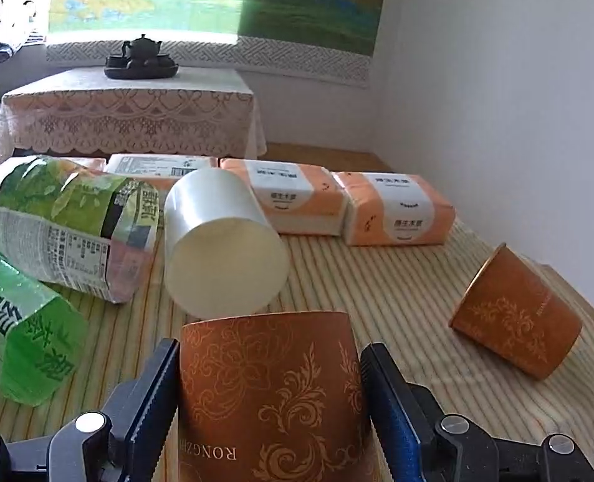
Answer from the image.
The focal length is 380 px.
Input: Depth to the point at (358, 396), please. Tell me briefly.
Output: 9.9 centimetres from the camera.
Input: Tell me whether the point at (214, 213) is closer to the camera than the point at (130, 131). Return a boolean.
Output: True
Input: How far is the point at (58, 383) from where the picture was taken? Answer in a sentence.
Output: It's about 16.7 centimetres away.
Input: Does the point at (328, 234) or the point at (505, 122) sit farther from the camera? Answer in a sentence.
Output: The point at (505, 122) lies farther out.
